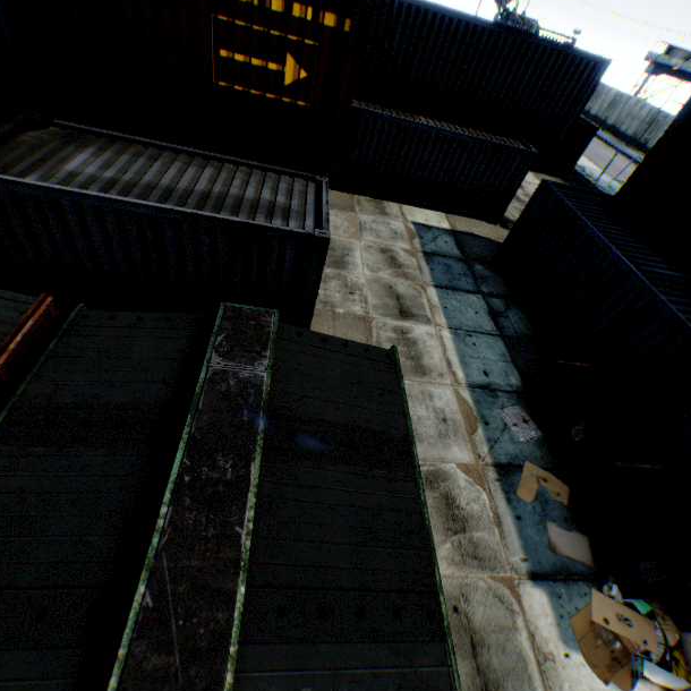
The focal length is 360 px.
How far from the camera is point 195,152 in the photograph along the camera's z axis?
7488 mm

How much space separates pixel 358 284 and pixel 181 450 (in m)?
8.81

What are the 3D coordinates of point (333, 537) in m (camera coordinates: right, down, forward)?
(-0.08, 1.32, 2.49)

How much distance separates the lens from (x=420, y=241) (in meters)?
13.4

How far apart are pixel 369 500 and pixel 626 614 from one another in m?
6.56

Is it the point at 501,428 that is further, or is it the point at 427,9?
the point at 427,9

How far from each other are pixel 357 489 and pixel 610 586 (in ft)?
21.6

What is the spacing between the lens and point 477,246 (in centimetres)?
1421

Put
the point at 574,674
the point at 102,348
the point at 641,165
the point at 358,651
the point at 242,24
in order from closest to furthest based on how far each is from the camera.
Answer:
1. the point at 358,651
2. the point at 102,348
3. the point at 574,674
4. the point at 242,24
5. the point at 641,165

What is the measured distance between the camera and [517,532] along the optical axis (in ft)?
21.9

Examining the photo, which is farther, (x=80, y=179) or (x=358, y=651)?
(x=80, y=179)

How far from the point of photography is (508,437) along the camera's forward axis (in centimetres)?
813

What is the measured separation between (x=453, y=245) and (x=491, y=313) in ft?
12.5

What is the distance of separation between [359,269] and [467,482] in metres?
6.83

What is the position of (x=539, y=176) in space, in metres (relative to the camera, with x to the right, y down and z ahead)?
(12.12, -10.55, 22.77)

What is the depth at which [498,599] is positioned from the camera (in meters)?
5.85

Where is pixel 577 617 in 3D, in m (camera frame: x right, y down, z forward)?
(3.75, 4.41, 5.94)

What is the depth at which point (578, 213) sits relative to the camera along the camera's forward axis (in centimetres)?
1023

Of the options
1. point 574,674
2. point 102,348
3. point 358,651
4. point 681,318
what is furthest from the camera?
point 681,318

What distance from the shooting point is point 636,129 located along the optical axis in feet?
121

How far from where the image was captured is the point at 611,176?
91.3 feet

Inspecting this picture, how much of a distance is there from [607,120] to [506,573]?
170ft

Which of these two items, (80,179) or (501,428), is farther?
(501,428)
